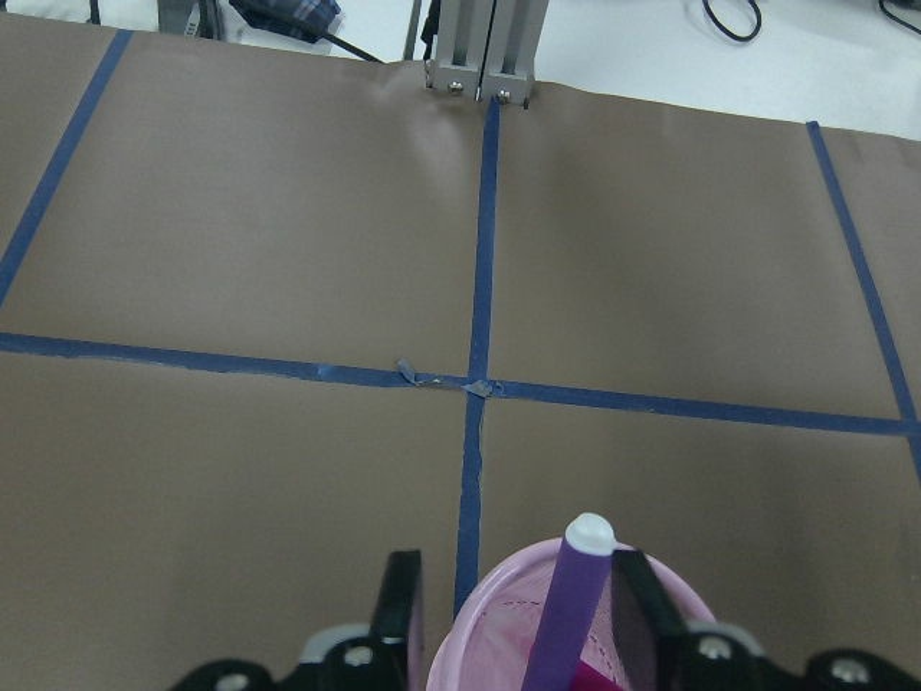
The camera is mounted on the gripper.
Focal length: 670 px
The purple pen located at (590, 543) — how far ahead of the fingertips along the approach axis? Tell me briefly.
Answer: 3.4 centimetres in the pointing direction.
What lateral correction lines the TCP up with the purple pen located at (590, 543)? Tell me briefly.
Answer: Maybe 2.4 centimetres to the right.
